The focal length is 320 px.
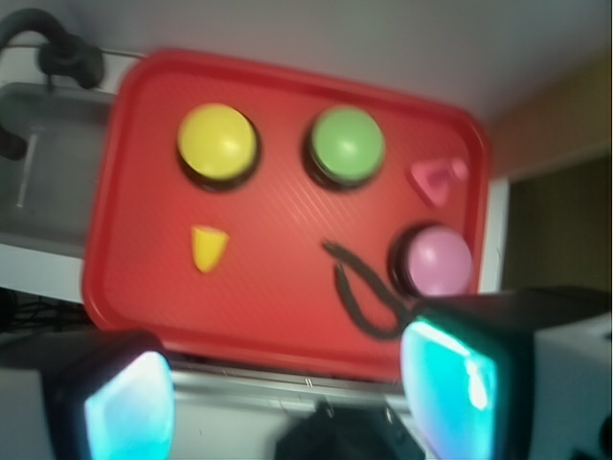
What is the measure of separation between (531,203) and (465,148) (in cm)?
10.7

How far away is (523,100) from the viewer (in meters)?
0.326

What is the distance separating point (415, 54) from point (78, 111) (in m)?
0.363

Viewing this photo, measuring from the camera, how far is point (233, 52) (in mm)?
335

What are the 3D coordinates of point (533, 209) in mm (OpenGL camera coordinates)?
(296, 31, -369)

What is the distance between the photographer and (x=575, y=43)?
0.789 ft

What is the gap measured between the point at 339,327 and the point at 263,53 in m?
0.305

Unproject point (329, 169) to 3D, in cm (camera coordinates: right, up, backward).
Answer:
(3.9, 6.7, -32.5)

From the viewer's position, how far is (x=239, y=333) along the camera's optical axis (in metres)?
0.327

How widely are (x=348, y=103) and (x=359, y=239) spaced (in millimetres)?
156

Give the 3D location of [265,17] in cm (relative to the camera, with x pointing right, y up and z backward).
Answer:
(-2.4, 20.7, -29.2)

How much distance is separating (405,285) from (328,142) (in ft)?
0.557

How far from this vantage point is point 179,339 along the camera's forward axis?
31.1 centimetres

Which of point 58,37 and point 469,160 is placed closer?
point 58,37

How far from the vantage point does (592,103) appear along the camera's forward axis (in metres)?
0.246

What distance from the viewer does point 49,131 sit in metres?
0.325

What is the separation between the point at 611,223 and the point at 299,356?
1.335 ft

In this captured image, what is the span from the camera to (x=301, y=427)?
296 mm

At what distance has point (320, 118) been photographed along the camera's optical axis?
0.327 meters
